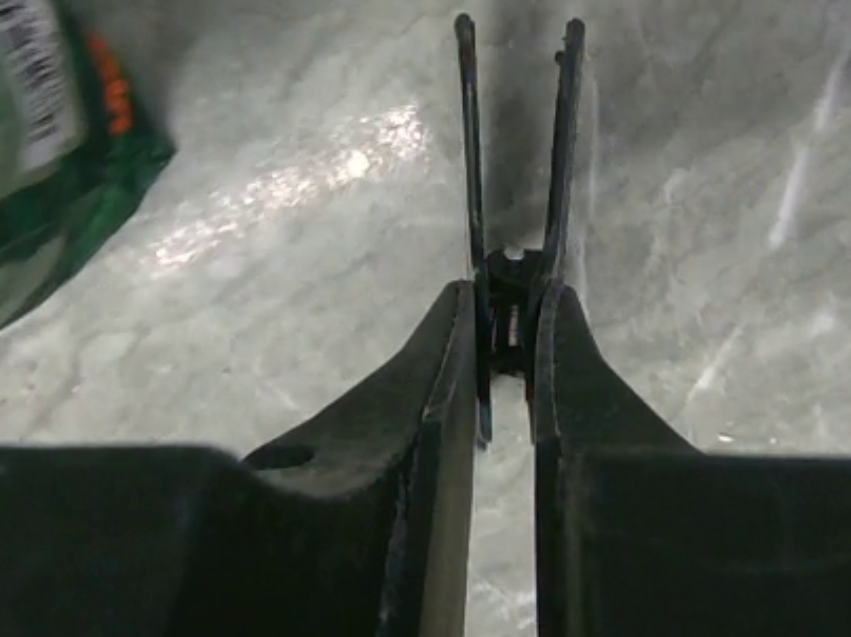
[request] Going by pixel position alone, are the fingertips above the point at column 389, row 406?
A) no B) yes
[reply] B
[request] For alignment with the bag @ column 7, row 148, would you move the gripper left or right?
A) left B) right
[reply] A
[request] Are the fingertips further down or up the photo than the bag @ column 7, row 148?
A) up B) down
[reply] B
